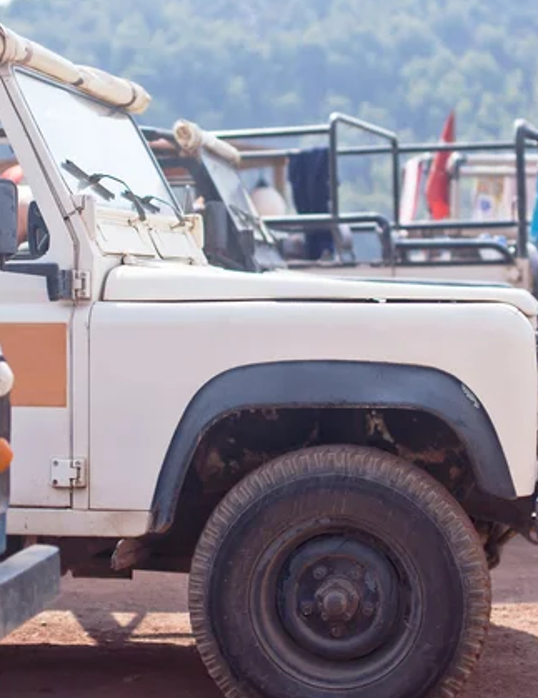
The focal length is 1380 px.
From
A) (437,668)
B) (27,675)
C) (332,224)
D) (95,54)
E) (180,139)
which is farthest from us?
(95,54)

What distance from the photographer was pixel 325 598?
161 inches

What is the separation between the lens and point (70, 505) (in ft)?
14.0

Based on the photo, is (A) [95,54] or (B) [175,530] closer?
(B) [175,530]

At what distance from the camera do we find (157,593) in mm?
6409

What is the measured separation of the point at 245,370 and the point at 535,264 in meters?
6.56

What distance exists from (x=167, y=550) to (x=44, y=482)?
615 millimetres

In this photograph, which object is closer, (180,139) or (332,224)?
(180,139)

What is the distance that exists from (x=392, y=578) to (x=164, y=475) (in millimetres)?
756

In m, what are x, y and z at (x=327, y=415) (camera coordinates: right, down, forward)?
(0.19, 0.22, 4.45)

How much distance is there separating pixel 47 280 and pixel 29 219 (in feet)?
0.90

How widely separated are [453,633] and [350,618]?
0.31 metres

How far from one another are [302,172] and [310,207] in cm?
29

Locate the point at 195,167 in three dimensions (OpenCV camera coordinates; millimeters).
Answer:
(-442, -1096, 8317)

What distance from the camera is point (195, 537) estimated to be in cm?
467

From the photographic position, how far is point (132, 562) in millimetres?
4465

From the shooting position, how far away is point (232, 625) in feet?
13.5

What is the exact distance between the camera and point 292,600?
4.14 metres

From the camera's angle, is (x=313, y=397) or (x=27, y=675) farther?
(x=27, y=675)

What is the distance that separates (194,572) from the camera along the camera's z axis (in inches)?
164

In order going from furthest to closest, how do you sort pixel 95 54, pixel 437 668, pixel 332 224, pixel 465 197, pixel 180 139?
1. pixel 95 54
2. pixel 465 197
3. pixel 332 224
4. pixel 180 139
5. pixel 437 668

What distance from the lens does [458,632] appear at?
4.04 m

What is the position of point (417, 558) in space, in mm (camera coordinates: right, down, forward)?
(438, 621, 4061)
